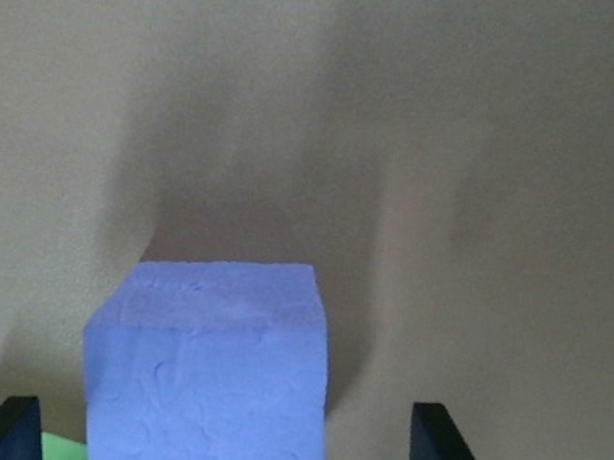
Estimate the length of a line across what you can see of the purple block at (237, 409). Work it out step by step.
Real size: about 5.6 cm
Endpoints: (88, 409), (323, 409)
Size in pixels = 323 - 88 = 235 px
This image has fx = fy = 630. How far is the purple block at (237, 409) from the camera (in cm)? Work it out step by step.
Distance = focal length * real size / size in pixels = 630 * 5.6 / 235 = 15.0 cm
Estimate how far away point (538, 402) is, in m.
0.209
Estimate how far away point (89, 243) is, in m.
0.206
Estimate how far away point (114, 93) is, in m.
0.199
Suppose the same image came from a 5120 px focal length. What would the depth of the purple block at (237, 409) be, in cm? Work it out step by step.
Distance = focal length * real size / size in pixels = 5120 * 5.6 / 235 = 122.0 cm
